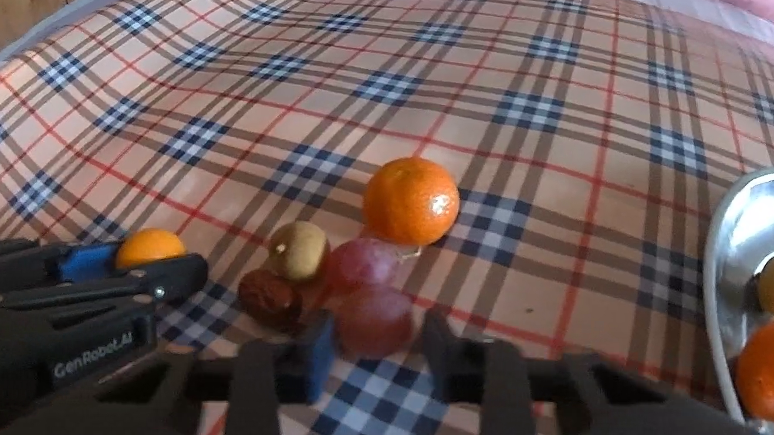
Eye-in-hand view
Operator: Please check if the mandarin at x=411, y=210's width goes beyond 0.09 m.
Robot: no
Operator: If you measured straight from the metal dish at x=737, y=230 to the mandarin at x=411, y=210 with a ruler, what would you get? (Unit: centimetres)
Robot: About 15.9 cm.
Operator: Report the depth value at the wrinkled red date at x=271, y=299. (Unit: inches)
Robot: Close to 6.8 in.
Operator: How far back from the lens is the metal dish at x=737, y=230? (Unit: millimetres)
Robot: Depth: 160 mm.
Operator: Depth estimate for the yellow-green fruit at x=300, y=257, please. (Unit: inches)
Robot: Close to 6.9 in.
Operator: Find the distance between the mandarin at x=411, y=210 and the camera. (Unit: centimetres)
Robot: Somewhere near 18.3 cm.
